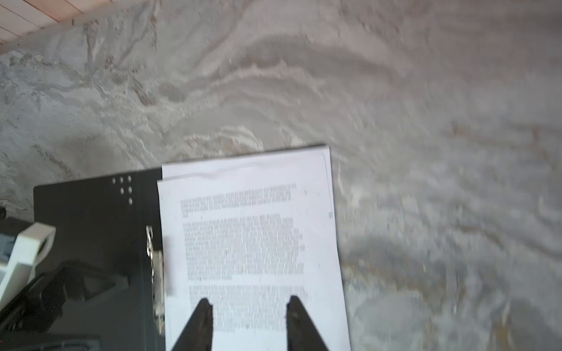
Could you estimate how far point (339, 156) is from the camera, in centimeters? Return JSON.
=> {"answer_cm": 25.5}
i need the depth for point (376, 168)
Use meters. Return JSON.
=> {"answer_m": 0.248}
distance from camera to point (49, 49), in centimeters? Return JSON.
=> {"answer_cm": 36.2}
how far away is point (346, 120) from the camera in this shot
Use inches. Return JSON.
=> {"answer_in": 10.0}
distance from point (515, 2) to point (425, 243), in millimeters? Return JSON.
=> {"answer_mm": 204}
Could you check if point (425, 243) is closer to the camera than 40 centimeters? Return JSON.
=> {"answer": true}
